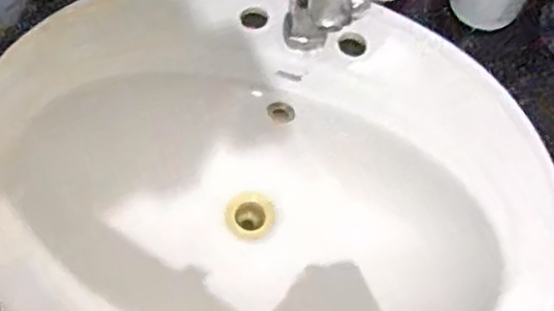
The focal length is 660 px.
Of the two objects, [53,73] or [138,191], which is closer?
[53,73]

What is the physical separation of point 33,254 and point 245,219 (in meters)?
0.286

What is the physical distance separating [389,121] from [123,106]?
258 millimetres

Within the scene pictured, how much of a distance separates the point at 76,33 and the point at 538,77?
469 mm

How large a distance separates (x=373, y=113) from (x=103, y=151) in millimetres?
270

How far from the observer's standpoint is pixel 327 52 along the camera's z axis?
66.3cm

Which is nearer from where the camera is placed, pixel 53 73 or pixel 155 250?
pixel 53 73

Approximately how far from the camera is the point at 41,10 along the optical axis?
26.28 inches

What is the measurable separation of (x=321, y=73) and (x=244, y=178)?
0.461ft

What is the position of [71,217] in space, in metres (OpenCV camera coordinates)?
(-0.215, 0.064, 0.670)

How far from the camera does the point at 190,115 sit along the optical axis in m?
0.672

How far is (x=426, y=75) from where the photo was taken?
647 mm

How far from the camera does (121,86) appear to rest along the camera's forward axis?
0.632 meters

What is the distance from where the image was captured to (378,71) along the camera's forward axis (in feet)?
2.152

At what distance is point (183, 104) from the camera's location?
66.4 centimetres

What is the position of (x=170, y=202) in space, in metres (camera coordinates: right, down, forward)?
(-0.115, 0.051, 0.701)

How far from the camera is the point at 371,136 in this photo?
65.8 cm

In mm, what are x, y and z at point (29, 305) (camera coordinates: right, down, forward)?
(-211, 128, 540)

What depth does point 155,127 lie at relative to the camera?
0.668 metres

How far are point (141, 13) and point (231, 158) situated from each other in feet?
0.575
